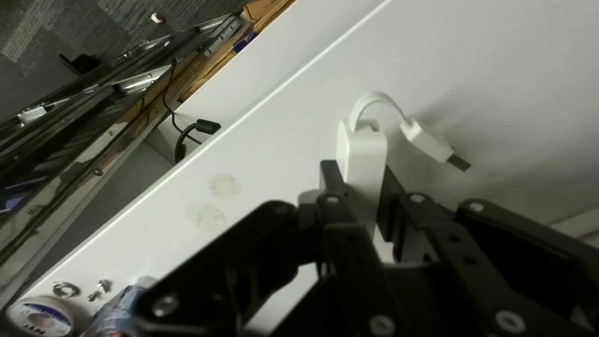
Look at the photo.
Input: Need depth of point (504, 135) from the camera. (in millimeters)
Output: The camera is 196 mm from point (504, 135).
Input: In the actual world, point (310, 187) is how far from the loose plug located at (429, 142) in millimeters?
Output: Looks like 79 mm.
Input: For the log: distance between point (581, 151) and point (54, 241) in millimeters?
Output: approx 426 mm
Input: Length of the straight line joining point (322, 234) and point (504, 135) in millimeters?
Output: About 150 mm apart.
